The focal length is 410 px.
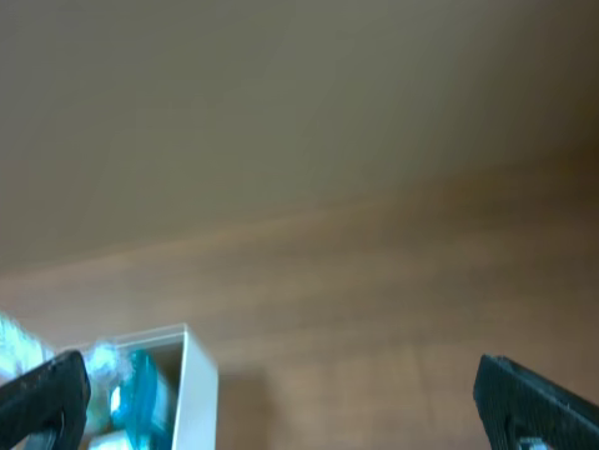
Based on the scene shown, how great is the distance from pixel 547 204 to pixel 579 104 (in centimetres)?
16.3

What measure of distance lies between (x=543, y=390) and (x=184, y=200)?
0.65m

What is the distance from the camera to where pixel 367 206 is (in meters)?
0.68

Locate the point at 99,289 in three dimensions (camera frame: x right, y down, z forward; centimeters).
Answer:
(-33.8, 10.8, 67.4)

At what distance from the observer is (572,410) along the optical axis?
0.222 ft

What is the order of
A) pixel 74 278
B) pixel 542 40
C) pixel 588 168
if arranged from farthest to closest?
1. pixel 74 278
2. pixel 588 168
3. pixel 542 40

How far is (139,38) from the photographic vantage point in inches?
19.38

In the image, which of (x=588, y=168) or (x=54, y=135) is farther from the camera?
(x=588, y=168)

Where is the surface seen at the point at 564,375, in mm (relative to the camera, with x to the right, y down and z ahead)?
(280, 159, 430)

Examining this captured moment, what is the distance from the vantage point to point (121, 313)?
62.5cm

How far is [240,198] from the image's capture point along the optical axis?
68.0 cm

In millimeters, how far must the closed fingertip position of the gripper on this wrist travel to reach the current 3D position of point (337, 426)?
394

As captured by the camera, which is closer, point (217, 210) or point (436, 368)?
point (436, 368)

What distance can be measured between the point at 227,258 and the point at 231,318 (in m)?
0.12

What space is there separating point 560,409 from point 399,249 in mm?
541

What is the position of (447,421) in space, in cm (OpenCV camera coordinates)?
(15.3, 20.4, 42.1)

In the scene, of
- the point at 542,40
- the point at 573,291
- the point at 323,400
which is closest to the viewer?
the point at 323,400

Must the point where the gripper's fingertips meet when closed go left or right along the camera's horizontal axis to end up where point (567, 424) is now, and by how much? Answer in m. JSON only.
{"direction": "right", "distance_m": 0.047}

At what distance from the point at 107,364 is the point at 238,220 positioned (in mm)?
392

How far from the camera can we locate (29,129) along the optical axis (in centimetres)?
56.1

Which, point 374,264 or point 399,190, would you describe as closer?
point 374,264

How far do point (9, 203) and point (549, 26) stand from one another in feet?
2.74

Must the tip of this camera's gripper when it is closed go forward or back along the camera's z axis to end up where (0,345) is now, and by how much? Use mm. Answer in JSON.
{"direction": "forward", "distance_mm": 261}

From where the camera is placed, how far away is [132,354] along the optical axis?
398 millimetres

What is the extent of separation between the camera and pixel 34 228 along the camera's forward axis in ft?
2.24

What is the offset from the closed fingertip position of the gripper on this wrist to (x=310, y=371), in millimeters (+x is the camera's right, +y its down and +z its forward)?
(15, 143, 397)

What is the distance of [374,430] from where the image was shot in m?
0.43
